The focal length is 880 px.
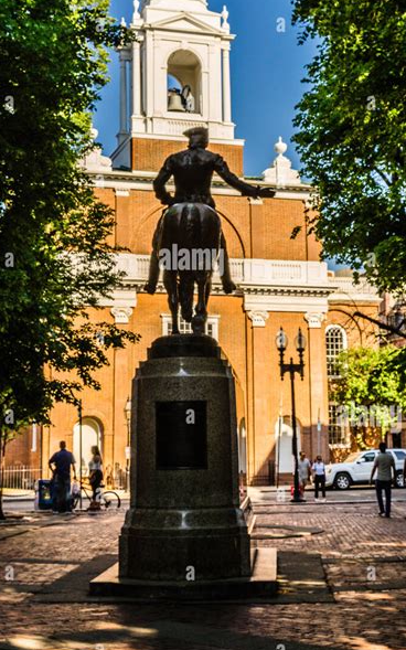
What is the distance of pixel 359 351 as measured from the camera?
164 ft

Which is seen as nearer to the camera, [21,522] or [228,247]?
[21,522]

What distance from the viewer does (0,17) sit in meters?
13.6

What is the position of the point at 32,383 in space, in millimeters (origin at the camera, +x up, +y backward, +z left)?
(-1188, -17847, 3469)

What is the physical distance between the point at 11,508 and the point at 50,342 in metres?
14.2

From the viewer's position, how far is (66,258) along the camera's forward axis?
24.5m

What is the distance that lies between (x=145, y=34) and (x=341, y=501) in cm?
2809

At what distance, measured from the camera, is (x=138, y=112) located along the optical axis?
46.1 m

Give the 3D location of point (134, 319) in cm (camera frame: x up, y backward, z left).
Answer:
(28, -4411, 347)

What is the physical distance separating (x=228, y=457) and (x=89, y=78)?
12.0 meters

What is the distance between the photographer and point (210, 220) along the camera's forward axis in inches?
428

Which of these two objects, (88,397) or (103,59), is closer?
(103,59)

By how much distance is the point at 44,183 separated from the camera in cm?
1723

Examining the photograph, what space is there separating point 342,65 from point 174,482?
1079 centimetres

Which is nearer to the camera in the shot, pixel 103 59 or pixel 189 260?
pixel 189 260

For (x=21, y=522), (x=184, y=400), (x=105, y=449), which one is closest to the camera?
(x=184, y=400)

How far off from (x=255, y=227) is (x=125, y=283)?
7940 mm

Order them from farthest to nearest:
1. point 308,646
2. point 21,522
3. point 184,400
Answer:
1. point 21,522
2. point 184,400
3. point 308,646

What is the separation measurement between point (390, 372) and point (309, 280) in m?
29.6

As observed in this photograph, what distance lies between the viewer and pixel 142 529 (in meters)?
9.81

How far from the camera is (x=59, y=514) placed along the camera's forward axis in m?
25.0

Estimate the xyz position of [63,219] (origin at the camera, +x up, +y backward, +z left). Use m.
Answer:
(2.56, -21.07, 3.38)

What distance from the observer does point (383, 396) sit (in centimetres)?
4860
